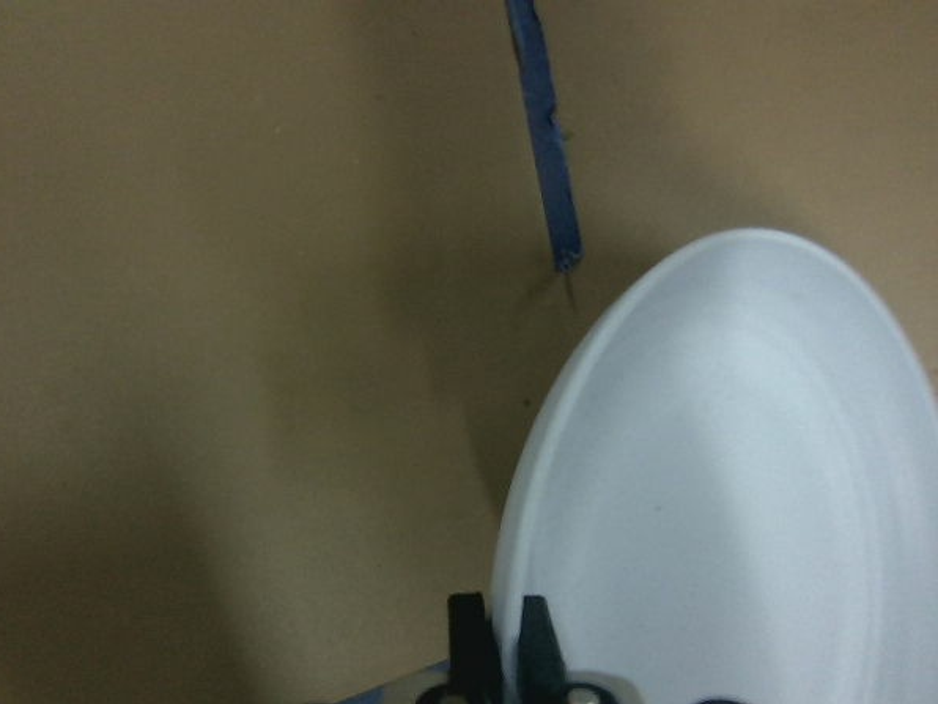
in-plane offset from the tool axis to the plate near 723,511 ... 7.2 centimetres to the right, then 1.2 centimetres up.
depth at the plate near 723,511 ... 21.7 centimetres.
